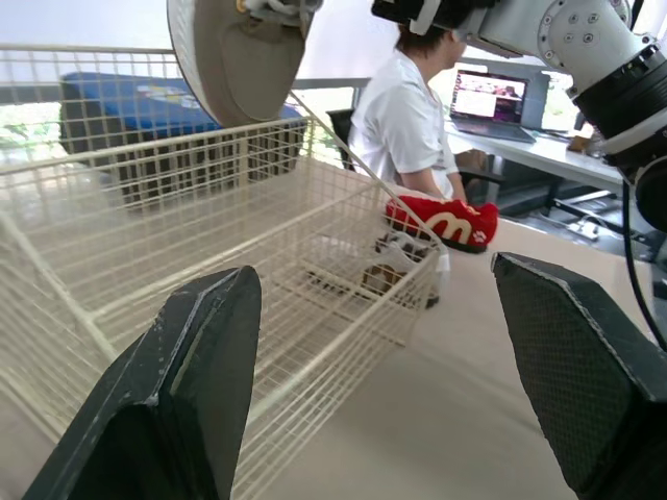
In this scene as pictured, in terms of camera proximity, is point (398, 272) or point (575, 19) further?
point (398, 272)

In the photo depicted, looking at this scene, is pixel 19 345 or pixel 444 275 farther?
pixel 444 275

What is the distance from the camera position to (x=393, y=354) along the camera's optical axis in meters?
0.370

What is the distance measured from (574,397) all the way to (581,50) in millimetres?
273

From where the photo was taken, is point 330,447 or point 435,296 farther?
point 435,296

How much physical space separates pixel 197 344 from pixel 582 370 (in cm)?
6.1

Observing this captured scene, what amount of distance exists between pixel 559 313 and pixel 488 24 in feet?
0.883

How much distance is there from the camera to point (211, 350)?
0.065 metres

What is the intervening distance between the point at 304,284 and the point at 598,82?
0.313 meters

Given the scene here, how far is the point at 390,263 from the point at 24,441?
0.326 meters

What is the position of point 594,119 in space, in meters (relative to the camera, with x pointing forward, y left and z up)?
(0.279, -0.174, 0.088)

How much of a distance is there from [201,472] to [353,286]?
1.260ft

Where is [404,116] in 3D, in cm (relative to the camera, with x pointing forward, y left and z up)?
(97.3, -15.5, 31.3)

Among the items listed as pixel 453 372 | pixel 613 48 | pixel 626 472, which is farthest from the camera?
pixel 453 372

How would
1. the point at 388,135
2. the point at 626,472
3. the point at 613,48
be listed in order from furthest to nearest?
the point at 388,135 → the point at 613,48 → the point at 626,472

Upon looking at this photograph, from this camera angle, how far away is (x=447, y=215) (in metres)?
0.571

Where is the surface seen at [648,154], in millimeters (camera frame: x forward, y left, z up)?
(265, -200, 61)

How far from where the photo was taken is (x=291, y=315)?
0.401 meters

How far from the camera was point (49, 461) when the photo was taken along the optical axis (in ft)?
0.178

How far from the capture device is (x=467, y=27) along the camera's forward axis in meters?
0.280

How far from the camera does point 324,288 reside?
1.477 ft

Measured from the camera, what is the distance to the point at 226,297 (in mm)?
76

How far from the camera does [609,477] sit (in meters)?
0.062
